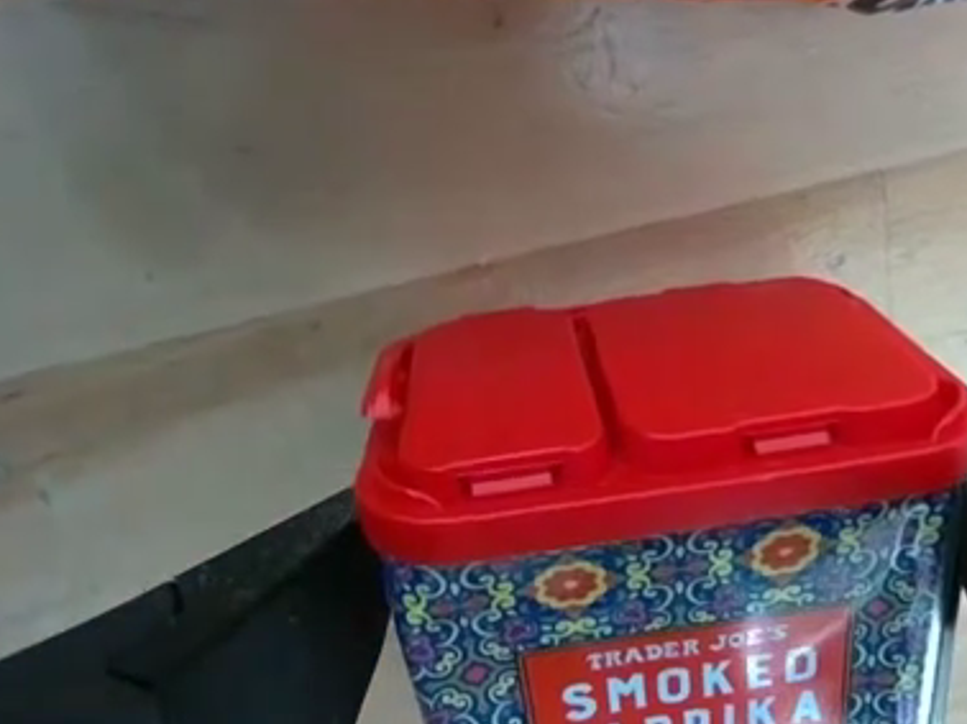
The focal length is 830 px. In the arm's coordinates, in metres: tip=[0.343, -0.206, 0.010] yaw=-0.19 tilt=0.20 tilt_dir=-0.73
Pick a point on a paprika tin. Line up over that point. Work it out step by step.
Paprika tin: at (668, 533)
Where the gripper would land: (679, 507)
Offset right in the picture ≈ -0.008 m
Offset up in the picture ≈ 0.014 m (measured parallel to the ground, though from here the point appears below the landing spot)
Picture right, in the arm's axes = (cos(yaw), sin(yaw)) = (cos(-0.19), sin(-0.19)) = (0.982, -0.189)
Picture up, in the arm's axes = (-sin(yaw), cos(yaw)) = (0.189, 0.982)
Move = offset right × picture right + offset up × picture up = -0.008 × (0.982, -0.189) + 0.014 × (0.189, 0.982) = (-0.005, 0.015) m
Target = tip + move = (0.343, -0.206) + (-0.005, 0.015) = (0.338, -0.191) m
Length of the move = √((-0.005)² + 0.015²) = 0.016 m
Already lined up (within 0.02 m)? 0.016 < 0.02, so yes
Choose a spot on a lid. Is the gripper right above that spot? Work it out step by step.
Lid: at (658, 408)
Where the gripper would land: (679, 507)
Offset right in the picture ≈ -0.007 m
Offset up in the picture ≈ 0.023 m
Picture right, in the arm's axes = (cos(yaw), sin(yaw)) = (cos(-0.19), sin(-0.19)) = (0.982, -0.189)
Picture up, in the arm's axes = (-sin(yaw), cos(yaw)) = (0.189, 0.982)
Move = offset right × picture right + offset up × picture up = -0.007 × (0.982, -0.189) + 0.023 × (0.189, 0.982) = (-0.003, 0.024) m
Target = tip + move = (0.343, -0.206) + (-0.003, 0.024) = (0.340, -0.182) m
Length of the move = √((-0.003)² + 0.024²) = 0.024 m
Lined up (within 0.02 m)? 0.024 ≥ 0.02, so no
